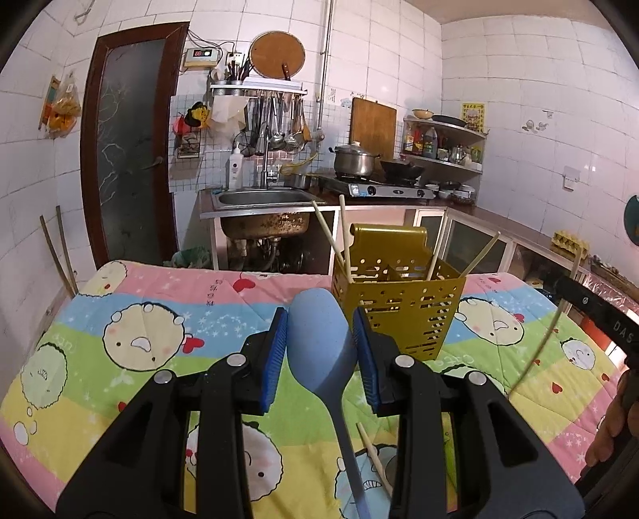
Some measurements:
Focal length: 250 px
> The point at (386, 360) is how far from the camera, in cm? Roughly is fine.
About 8 centimeters.
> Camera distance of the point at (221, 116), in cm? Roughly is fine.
Estimated at 108 centimeters.
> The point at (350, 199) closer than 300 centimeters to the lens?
yes
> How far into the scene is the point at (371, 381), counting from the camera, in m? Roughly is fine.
I'd estimate 0.07 meters.
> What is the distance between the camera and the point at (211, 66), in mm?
The point at (211, 66) sits about 1021 millimeters away.
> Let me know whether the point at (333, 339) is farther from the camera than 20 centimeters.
no
